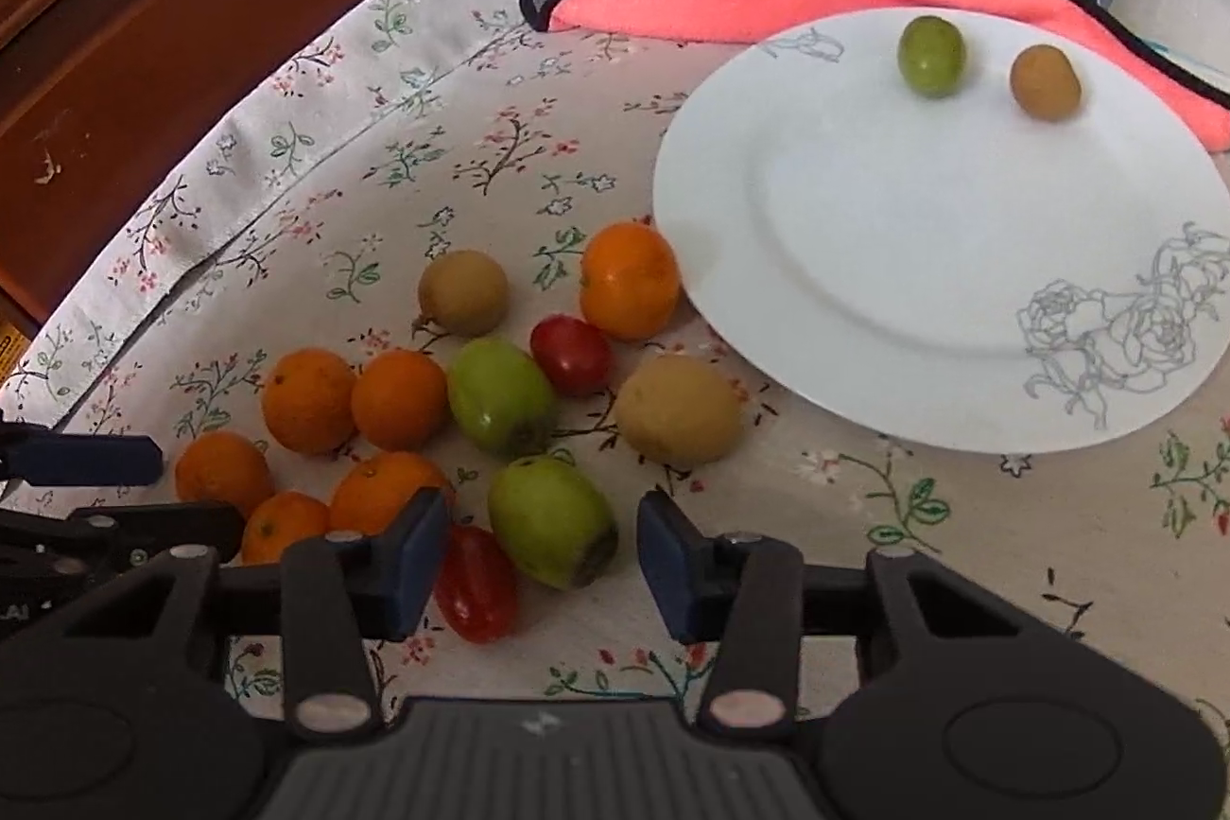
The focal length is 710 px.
To separate the red tomato at (477, 577) from the brownish-yellow fruit at (677, 414) by inserting the gripper between them, on which side of the red tomato at (477, 577) does it enter in the image, right or left?
right

To keep the part of the white plate at (965, 273) in the shot while discarding one half, left or right, which half goes?
left

Would pulling the white plate at (965, 273) to the right bring it closer to the centre of the photo?
no

